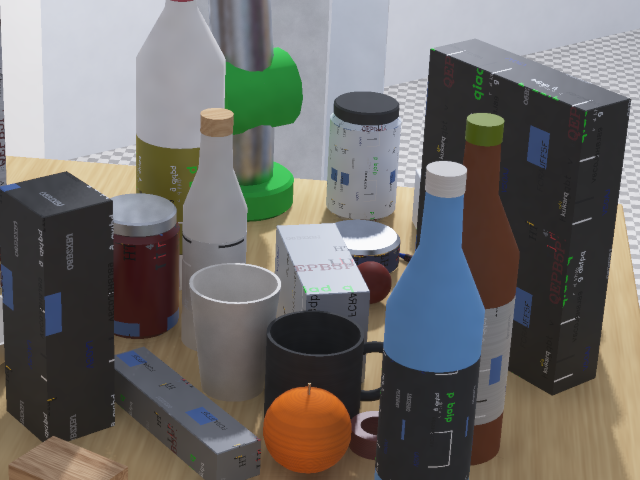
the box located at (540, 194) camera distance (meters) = 1.50
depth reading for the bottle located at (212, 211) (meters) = 1.54
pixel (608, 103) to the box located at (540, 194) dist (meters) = 0.10
